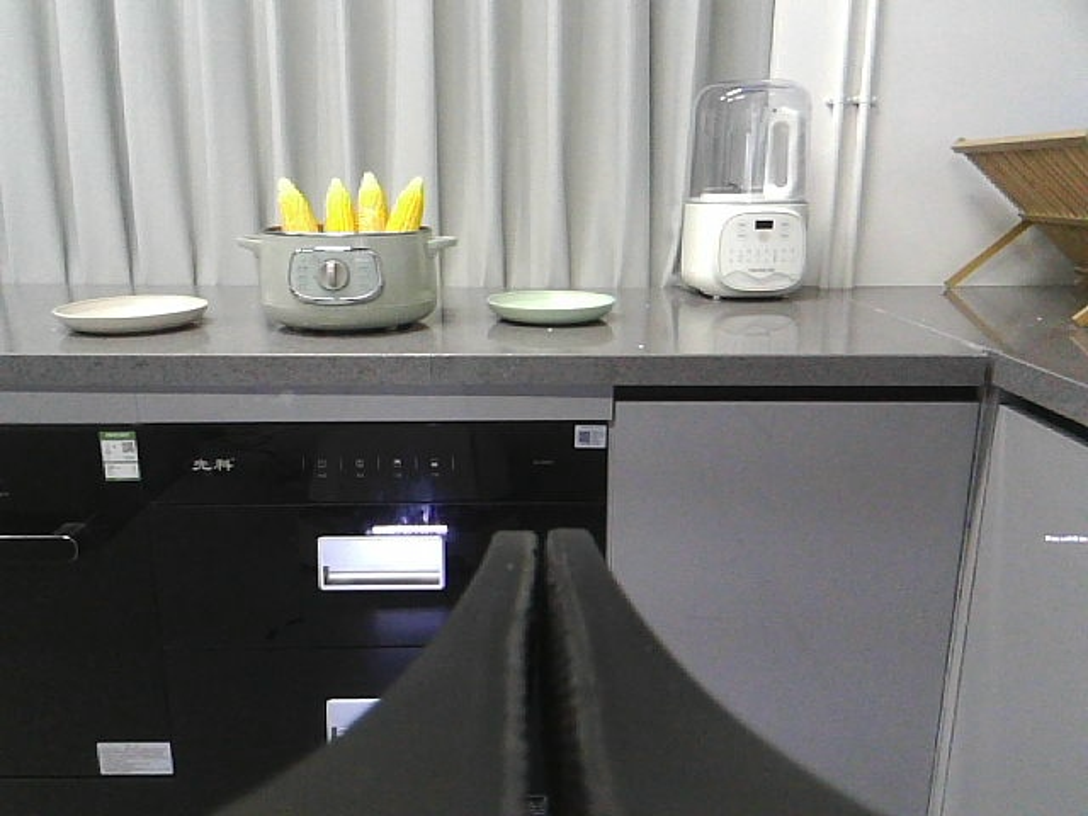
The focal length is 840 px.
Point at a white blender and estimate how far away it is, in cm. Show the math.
Position in the image: (747, 194)
Edges: (743, 298), (745, 82)
Span in the image = √((745 - 743)² + (298 - 82)²) = 216 px
Physical span ≈ 35.2 cm
Depth = focal length · physical span / span in the image = 840 · 35.2 / 216 = 136.9 cm
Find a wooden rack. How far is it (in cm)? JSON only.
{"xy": [1029, 194], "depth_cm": 145.8}
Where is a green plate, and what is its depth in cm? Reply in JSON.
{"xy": [553, 306], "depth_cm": 125.4}
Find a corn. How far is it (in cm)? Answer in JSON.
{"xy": [339, 209], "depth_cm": 124.4}
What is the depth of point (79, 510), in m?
1.070
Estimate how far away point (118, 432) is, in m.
1.048
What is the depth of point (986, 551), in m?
1.069
